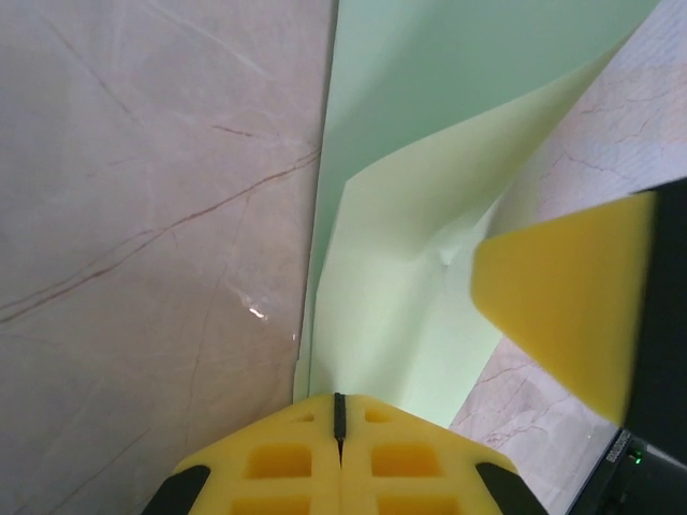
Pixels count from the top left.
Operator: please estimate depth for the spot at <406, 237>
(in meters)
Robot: The depth is 0.098 meters.
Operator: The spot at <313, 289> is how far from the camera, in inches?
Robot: 3.3 inches or so.
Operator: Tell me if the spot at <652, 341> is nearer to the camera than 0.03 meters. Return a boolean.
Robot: False
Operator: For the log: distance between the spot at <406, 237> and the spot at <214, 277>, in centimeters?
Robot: Estimated: 4.7 centimeters.
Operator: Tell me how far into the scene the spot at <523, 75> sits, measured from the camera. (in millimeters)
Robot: 117 millimeters, roughly.
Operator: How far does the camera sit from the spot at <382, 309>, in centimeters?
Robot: It's about 9.8 centimeters away.
